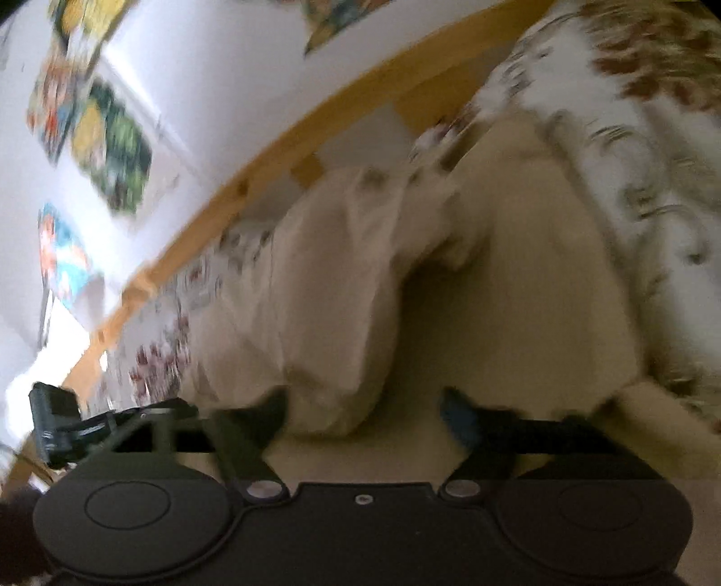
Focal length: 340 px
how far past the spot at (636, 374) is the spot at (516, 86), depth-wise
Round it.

13 cm

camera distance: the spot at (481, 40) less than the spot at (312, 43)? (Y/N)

Y

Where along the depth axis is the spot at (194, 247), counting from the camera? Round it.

59 cm

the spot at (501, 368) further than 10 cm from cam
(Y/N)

Y

